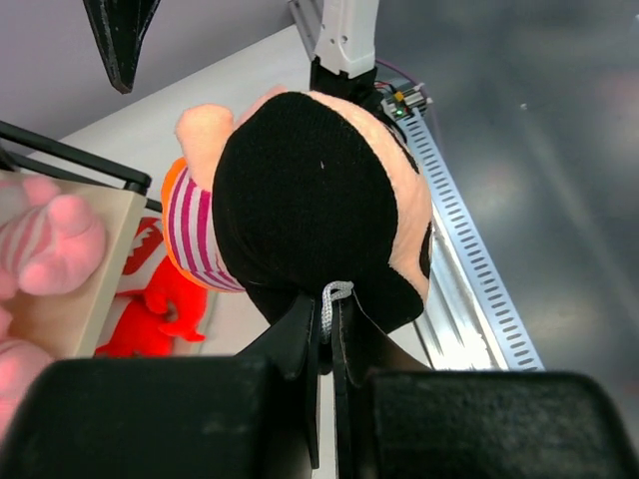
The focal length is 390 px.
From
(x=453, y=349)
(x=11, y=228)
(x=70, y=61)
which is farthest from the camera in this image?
(x=70, y=61)

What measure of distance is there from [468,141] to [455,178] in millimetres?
63

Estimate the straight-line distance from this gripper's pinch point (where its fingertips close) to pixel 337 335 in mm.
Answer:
56

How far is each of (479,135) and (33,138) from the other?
57.1cm

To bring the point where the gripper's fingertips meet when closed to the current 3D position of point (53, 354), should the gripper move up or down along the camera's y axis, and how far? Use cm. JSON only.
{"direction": "down", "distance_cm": 9.8}

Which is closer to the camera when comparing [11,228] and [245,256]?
[245,256]

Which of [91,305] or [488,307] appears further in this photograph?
[488,307]

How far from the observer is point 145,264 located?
55.2 centimetres

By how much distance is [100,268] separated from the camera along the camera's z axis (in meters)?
0.41

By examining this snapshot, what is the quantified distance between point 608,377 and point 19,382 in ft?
2.05

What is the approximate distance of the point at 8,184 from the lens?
1.318 ft

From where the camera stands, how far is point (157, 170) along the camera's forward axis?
28.58 inches

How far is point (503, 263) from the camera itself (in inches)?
20.99

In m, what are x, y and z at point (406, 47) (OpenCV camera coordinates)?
(0.140, -0.329, 0.662)

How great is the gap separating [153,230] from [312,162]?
1.705ft

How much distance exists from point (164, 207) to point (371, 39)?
14.60 inches

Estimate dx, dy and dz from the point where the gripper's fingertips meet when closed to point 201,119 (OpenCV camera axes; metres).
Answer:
(-0.059, -0.076, 0.033)

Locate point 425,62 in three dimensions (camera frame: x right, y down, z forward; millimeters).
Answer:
(168, -296, 645)

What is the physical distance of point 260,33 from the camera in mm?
784

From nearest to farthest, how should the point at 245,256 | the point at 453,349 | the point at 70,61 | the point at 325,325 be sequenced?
the point at 325,325, the point at 245,256, the point at 453,349, the point at 70,61

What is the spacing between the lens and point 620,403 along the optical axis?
46.0cm

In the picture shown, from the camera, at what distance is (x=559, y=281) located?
51.0cm

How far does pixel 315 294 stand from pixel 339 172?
1.55 inches

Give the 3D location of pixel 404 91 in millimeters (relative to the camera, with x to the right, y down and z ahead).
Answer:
(131, -243, 634)

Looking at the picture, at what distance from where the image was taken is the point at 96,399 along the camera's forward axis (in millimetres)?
32

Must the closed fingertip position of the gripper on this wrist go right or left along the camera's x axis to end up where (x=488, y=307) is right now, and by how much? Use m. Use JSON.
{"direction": "right", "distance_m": 0.220}

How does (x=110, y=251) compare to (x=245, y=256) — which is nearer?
(x=245, y=256)
